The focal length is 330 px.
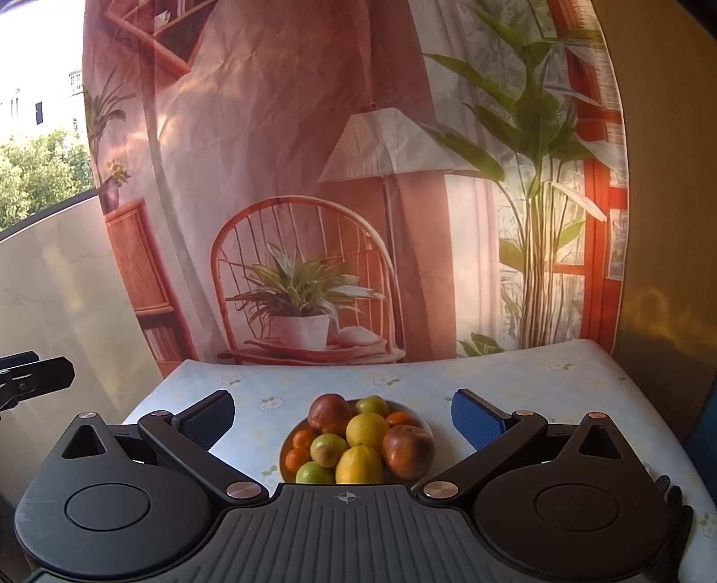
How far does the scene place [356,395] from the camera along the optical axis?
534mm

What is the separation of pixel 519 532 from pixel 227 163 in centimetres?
69.1

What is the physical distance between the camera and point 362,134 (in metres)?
0.521

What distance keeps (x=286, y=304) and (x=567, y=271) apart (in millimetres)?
583

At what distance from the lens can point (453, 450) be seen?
38.4 centimetres

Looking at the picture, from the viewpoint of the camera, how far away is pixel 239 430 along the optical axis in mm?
494

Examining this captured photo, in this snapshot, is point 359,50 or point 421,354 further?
point 421,354

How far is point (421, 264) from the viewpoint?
0.612 m

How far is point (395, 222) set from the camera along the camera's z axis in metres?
0.584

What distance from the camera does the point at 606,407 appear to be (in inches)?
14.05

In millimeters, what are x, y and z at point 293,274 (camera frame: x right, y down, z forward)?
(-101, -79, 669)

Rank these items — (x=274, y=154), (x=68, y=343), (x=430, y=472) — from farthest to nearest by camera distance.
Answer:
(x=68, y=343) → (x=274, y=154) → (x=430, y=472)

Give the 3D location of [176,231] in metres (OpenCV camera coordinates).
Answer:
(-0.380, -0.187, 0.681)

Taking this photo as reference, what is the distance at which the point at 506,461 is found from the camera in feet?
0.213

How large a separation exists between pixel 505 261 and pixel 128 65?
37.97 inches

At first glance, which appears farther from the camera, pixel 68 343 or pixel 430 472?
pixel 68 343

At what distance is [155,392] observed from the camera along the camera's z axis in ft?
2.085

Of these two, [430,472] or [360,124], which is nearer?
[430,472]

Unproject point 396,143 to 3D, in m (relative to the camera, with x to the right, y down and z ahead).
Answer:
(0.091, -0.292, 0.517)

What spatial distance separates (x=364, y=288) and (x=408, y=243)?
124 millimetres

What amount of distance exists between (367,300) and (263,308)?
23.5 cm

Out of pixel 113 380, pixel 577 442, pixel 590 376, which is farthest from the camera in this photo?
pixel 113 380

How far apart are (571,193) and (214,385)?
0.787 metres
